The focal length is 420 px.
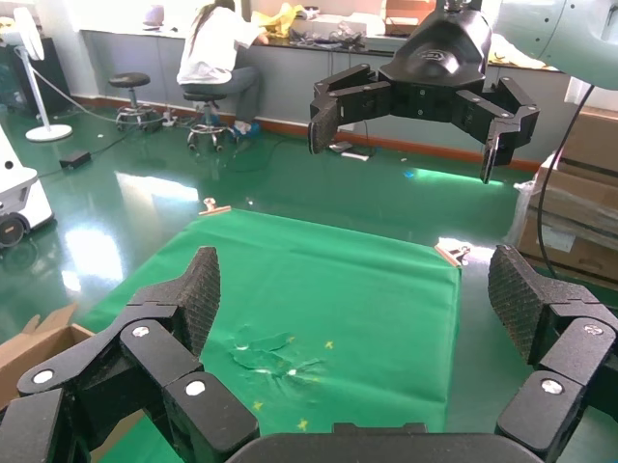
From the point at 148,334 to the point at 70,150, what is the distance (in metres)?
3.513

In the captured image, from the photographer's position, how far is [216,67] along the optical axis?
2.962 meters

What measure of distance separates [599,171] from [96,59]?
162.62 inches

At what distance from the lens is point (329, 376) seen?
1.857ft

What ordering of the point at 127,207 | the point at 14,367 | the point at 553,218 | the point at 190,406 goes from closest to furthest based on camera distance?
1. the point at 190,406
2. the point at 14,367
3. the point at 553,218
4. the point at 127,207

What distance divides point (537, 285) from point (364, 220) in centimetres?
219.0

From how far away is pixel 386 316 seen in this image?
2.182 feet

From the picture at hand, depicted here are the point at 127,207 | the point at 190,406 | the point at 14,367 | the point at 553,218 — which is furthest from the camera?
the point at 127,207

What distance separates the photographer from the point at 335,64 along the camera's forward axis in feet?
10.291

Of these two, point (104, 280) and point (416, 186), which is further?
point (416, 186)

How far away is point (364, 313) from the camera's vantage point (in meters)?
0.671

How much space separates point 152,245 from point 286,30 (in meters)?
2.111

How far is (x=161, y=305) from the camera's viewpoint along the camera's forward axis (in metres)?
0.120

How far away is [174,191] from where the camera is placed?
2.591 meters

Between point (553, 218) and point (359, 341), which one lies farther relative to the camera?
point (553, 218)

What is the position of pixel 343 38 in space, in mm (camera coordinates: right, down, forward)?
(262, -1464, 3175)

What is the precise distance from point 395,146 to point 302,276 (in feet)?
8.592

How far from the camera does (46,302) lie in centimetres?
172.2

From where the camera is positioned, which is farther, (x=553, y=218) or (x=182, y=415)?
(x=553, y=218)

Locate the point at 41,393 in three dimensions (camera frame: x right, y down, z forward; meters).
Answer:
(-0.055, 0.033, 0.088)

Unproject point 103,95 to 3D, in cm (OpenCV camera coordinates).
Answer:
(-195.7, -130.7, 411.0)

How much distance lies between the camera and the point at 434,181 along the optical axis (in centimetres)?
272.3

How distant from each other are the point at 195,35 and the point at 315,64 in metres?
0.871
